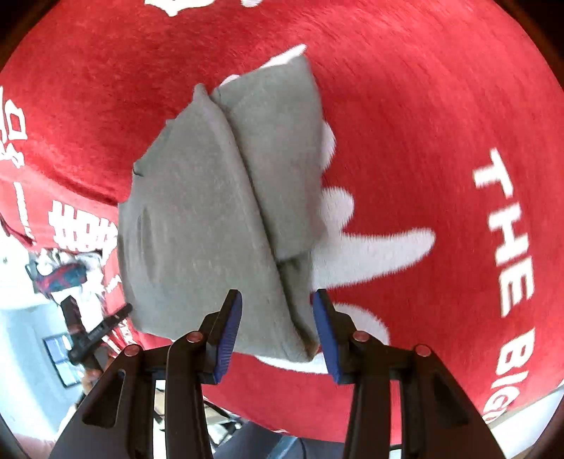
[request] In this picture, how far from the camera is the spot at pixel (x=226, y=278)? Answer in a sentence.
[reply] From the lens, the spot at pixel (x=226, y=278) is about 176 millimeters away.
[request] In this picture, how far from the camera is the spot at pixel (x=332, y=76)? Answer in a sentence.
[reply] From the lens, the spot at pixel (x=332, y=76) is about 130 millimeters away.
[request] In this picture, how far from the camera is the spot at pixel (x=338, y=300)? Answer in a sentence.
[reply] From the lens, the spot at pixel (x=338, y=300) is about 130 millimeters away.
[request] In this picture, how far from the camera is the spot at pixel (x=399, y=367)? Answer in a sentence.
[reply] From the lens, the spot at pixel (x=399, y=367) is about 60 millimeters away.
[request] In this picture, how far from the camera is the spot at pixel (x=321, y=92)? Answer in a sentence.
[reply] From the lens, the spot at pixel (x=321, y=92) is about 135 millimeters away.
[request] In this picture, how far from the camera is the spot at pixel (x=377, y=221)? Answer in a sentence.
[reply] From the lens, the spot at pixel (x=377, y=221) is about 118 millimeters away.
